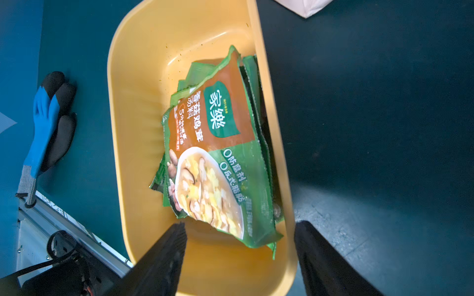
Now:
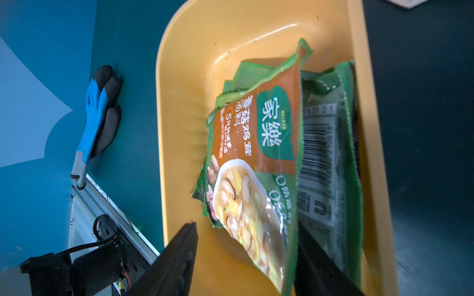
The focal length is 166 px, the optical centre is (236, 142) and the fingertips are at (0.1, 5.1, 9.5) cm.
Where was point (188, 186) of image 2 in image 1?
[146, 179]
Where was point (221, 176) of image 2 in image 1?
[181, 167]
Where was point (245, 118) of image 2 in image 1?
[197, 110]
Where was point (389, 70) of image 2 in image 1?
[300, 66]
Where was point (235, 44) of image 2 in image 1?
[185, 47]
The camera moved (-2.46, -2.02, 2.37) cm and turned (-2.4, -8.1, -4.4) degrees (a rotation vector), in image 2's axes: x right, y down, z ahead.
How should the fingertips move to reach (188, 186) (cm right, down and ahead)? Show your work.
In image 1: (146, 179)
Lens distortion: small
Corrected for the turn = (146, 179) rotated by (2.4, 8.1, 4.4) degrees = (173, 164)
Disparity in y = 164 - 186 = -22 px
Pixels from centre = 164 - 142 = 22 px
Depth = (focal length * move down - pixels from centre * move ahead) / disparity = (166 * (-2.02) - 22 * 2.37) / (-22) = (-335.32 - 52.14) / (-22) = -387.46 / (-22) = 17.6 cm
Right of the camera ~ -5.1 cm
Down from the camera ~ 4.4 cm
From the fingertips = (right, down, depth) - fingertips = (-5.1, 4.4, 17.6) - (0.1, 5.1, 9.5) = (-5.2, -0.7, 8.1) cm
Between the fingers? no
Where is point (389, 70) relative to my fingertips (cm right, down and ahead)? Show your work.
In image 1: (300, 66)
Lens distortion: small
Corrected for the turn = (300, 66) rotated by (2.4, 8.1, 4.4) degrees = (337, 58)
Disparity in x = 337 - 389 = -52 px
Pixels from centre = 337 - 236 = 101 px
Depth = (focal length * move right - pixels from centre * move ahead) / disparity = (166 * (-2.46) - 101 * 2.37) / (-52) = (-408.36 - 239.37) / (-52) = -647.73 / (-52) = 12.5 cm
Right of the camera ~ 11.5 cm
Down from the camera ~ -4.9 cm
From the fingertips = (right, down, depth) - fingertips = (11.5, -4.9, 12.5) - (0.1, 5.1, 9.5) = (11.4, -10.0, 3.0) cm
Between the fingers? no
